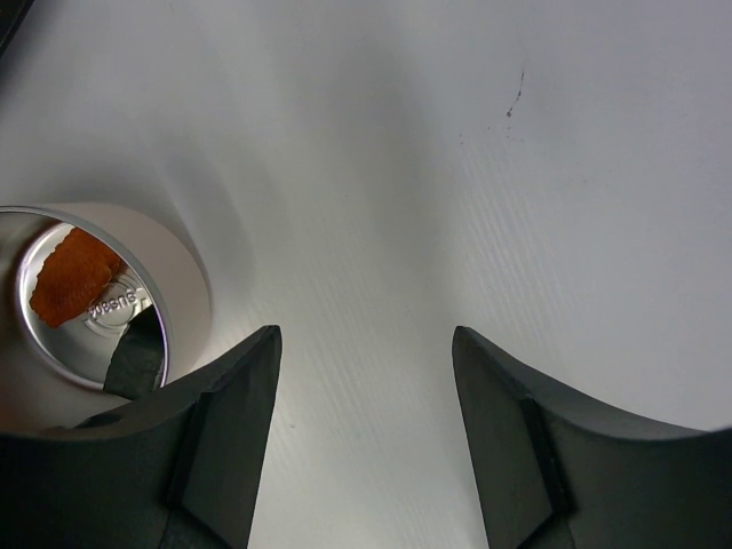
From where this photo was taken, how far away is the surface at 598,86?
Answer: Roughly 231 mm.
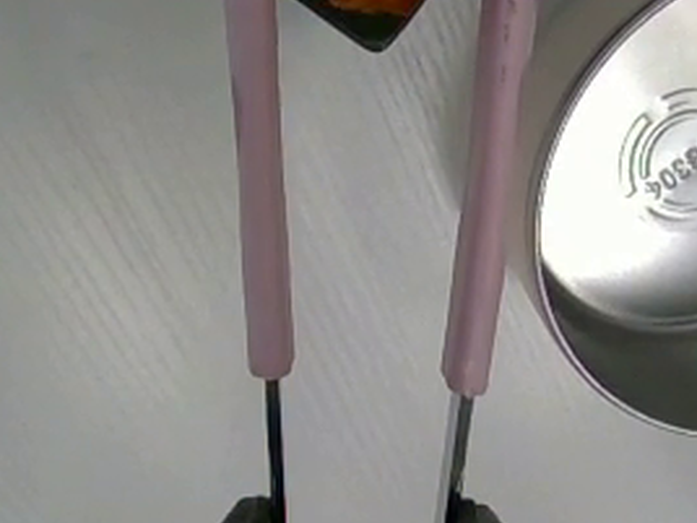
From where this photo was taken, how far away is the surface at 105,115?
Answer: Roughly 280 mm.
